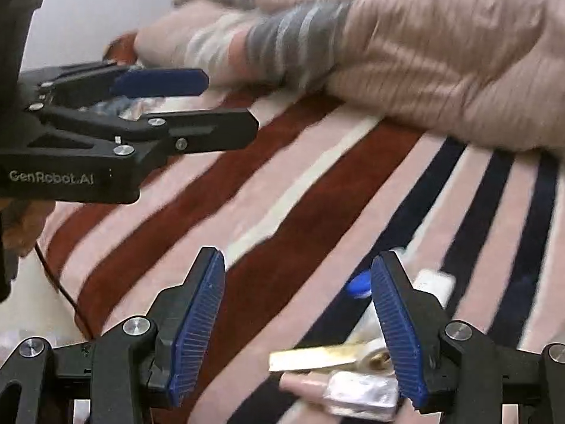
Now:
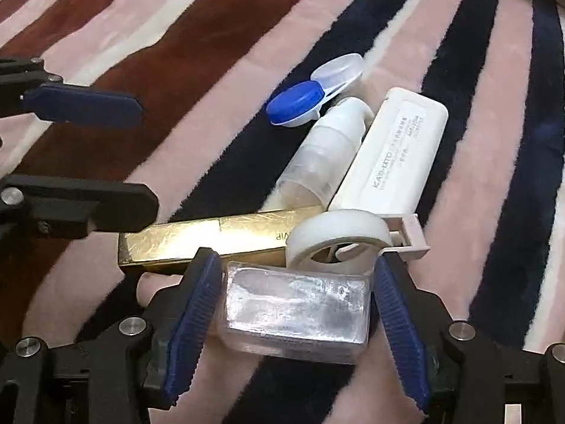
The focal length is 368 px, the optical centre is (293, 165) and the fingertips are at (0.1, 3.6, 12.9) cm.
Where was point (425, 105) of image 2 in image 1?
[441, 278]
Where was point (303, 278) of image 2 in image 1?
[364, 375]
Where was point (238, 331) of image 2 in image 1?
[331, 401]
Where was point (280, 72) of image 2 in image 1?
[355, 260]
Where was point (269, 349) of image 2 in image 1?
[343, 410]
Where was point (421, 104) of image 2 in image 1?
[438, 278]
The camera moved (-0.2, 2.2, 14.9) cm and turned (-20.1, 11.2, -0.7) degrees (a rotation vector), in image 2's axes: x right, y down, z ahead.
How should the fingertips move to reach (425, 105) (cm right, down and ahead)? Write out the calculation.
Same point in image 1: (441, 278)
Lens distortion: too large to triangulate
Depth by eye: about 17.8 cm
Right of the camera: about 6.8 cm
Down from the camera: about -3.1 cm
Offset = (right, down, depth) - fingertips = (6.8, -3.1, 17.8) - (0.1, 3.6, 12.9) = (6.7, -6.7, 4.9) cm
If I closed now, would that point be between the fingertips? no
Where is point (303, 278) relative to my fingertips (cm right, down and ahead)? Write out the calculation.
Same point in image 1: (364, 375)
Lens distortion: too large to triangulate
Depth by eye: about 12.3 cm
Right of the camera = (x - centre x) * depth / focal length = (303 - 293) * 12.3 / 368 = 0.3 cm
Down from the camera = (y - centre y) * depth / focal length = (278 - 165) * 12.3 / 368 = 3.8 cm
Offset = (right, down, depth) - fingertips = (0.3, 3.8, 12.3) - (0.1, 3.6, 12.9) = (0.2, 0.2, -0.6) cm
If I closed now, would that point be between the fingertips? yes
